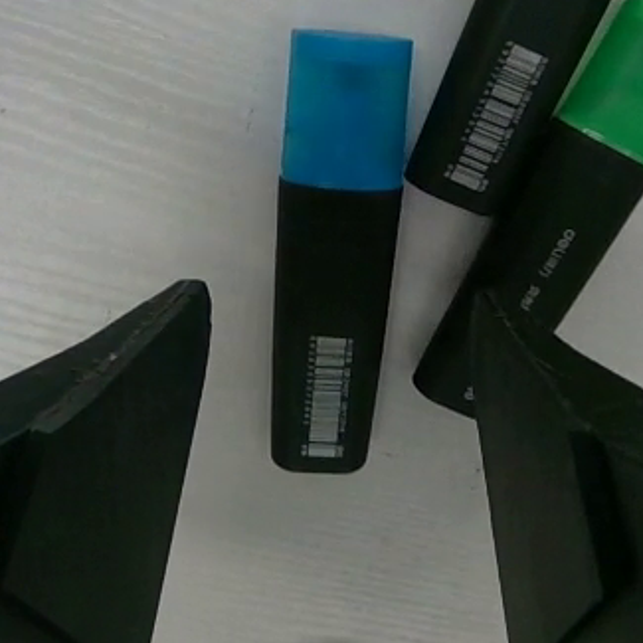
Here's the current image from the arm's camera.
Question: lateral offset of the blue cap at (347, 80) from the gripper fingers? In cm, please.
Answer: 0.2 cm to the right

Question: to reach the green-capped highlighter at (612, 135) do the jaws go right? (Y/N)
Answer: Y

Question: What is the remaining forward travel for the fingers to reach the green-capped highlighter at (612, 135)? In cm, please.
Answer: 3.7 cm

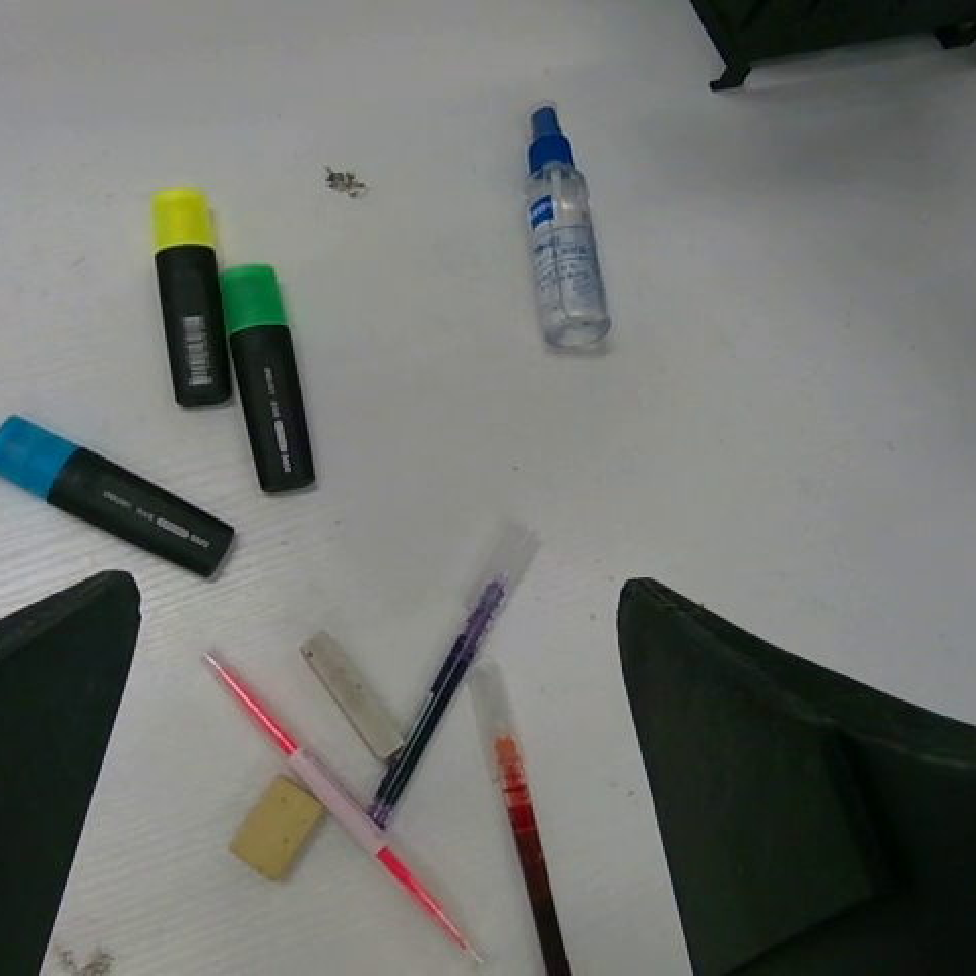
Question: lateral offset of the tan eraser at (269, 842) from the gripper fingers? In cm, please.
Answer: 4.4 cm to the left

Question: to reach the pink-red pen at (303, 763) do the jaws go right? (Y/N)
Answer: N

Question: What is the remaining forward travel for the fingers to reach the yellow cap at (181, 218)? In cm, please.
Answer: 24.8 cm

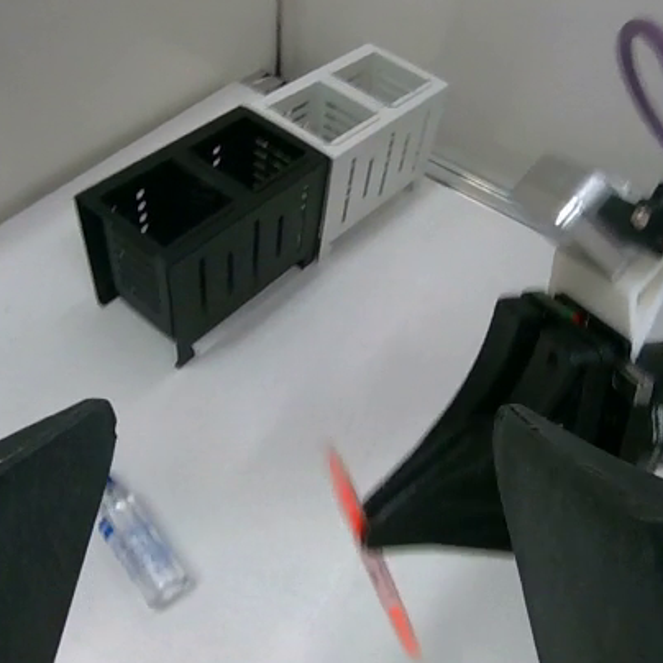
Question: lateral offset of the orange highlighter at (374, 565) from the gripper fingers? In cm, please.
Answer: 2.9 cm to the right

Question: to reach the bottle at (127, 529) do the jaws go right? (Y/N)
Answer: N

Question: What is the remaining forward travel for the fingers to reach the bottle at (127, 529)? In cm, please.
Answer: 9.8 cm

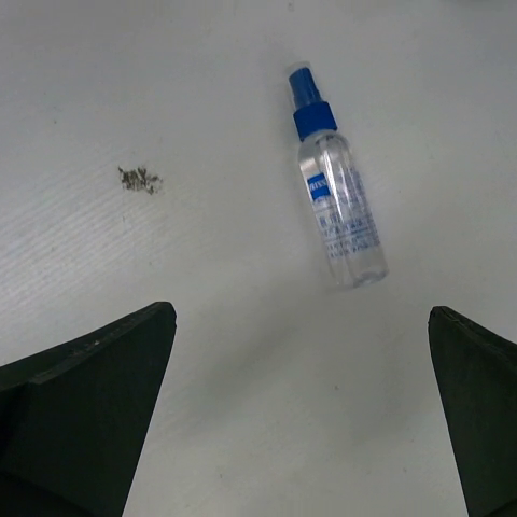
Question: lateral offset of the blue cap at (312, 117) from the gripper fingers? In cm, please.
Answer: 0.4 cm to the right

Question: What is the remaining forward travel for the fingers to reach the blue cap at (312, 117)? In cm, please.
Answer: 13.1 cm

